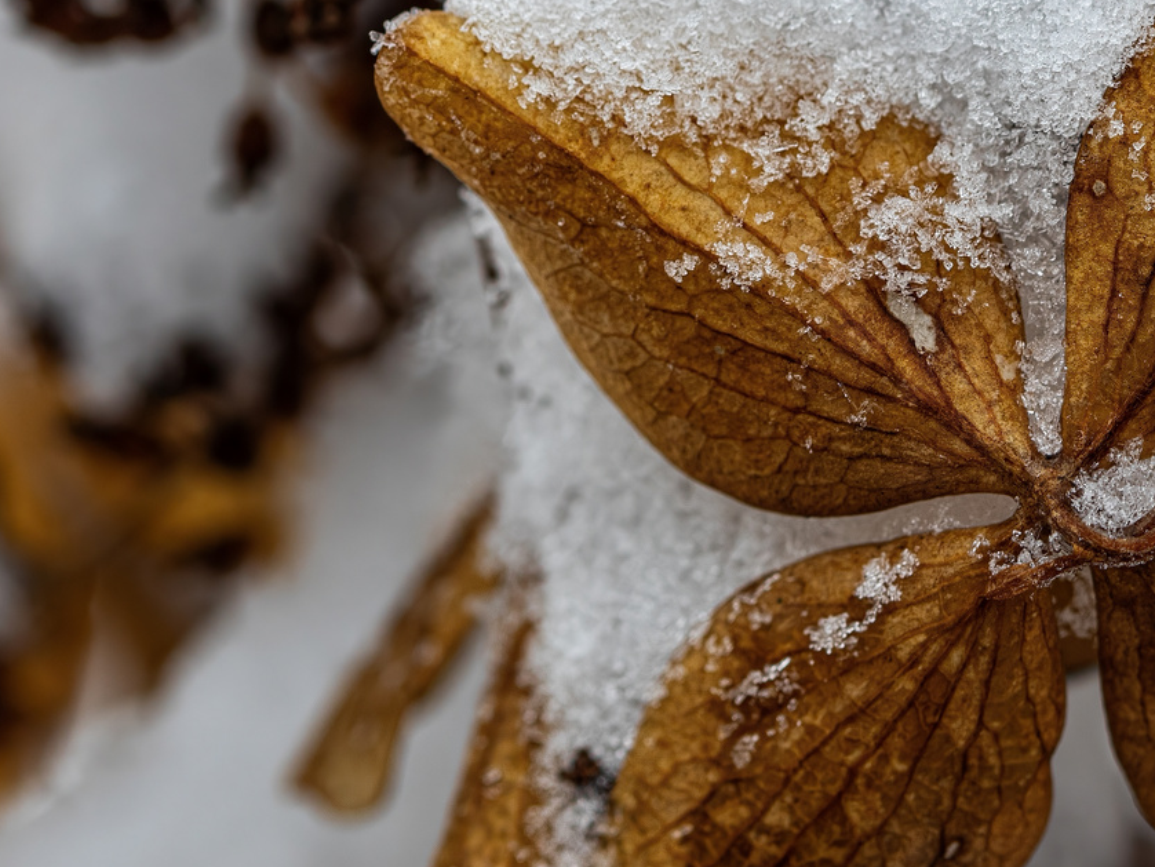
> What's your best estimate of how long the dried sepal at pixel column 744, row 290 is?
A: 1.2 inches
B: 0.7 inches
B
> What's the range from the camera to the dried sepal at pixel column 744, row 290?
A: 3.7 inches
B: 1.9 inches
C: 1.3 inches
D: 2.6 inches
D
